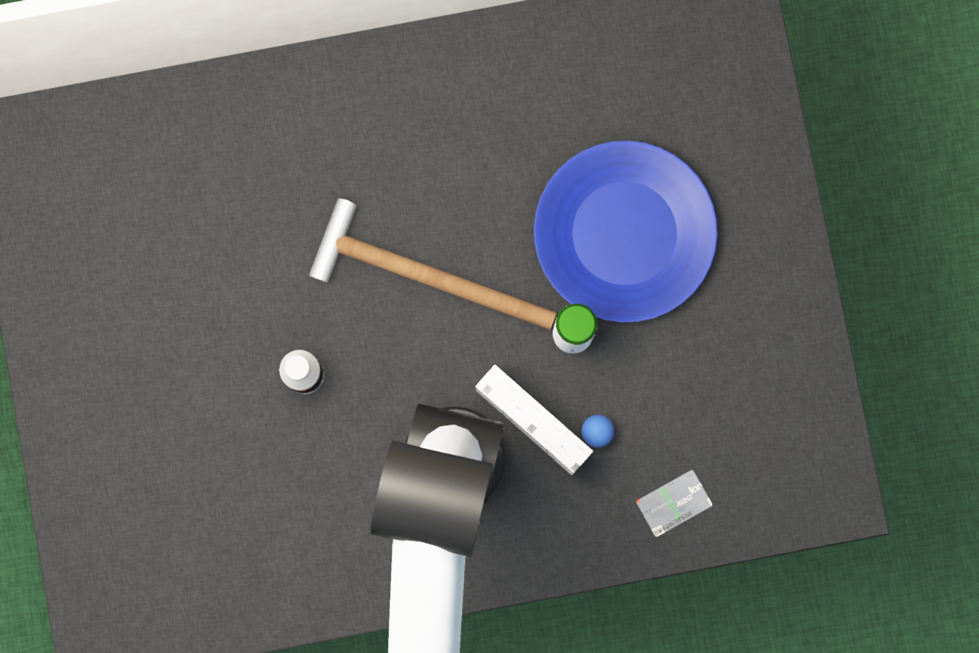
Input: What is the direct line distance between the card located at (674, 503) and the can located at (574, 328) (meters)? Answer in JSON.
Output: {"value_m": 0.29}
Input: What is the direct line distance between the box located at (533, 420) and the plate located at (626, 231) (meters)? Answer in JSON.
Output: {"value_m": 0.30}
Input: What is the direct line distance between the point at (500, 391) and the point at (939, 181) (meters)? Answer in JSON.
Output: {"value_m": 1.12}
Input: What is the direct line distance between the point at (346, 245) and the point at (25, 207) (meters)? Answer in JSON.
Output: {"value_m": 0.43}
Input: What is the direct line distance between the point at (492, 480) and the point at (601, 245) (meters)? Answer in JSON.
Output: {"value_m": 0.35}
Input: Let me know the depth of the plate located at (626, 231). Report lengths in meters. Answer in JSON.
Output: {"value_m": 3.00}
